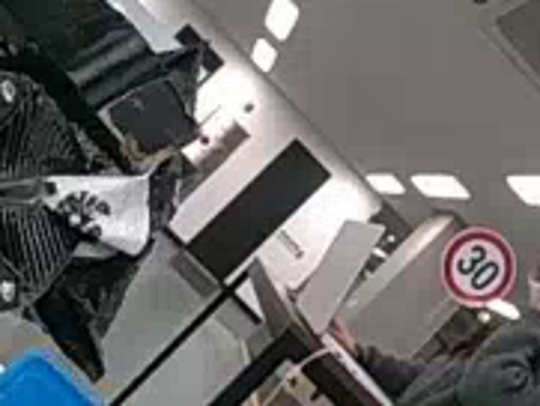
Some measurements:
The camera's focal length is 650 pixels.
Q: In this picture, how far from the camera is the spot at pixel column 416, row 291? In metres, please.
A: about 6.19 m
Q: Looking at this photo, what's the depth of the spot at pixel column 463, row 76? In metres, please.
A: about 4.05 m
Q: Compare the depth of the spot at pixel column 431, row 305 and the spot at pixel column 126, row 40. Which is farther?
A: the spot at pixel column 431, row 305
Q: Distance from the spot at pixel column 338, row 365 to the spot at pixel column 416, row 291? In metres, please.
A: about 5.16 m
Q: Measured from the camera, is the spot at pixel column 493, row 37 farther than the spot at pixel column 520, row 371? (Y/N)
A: Y
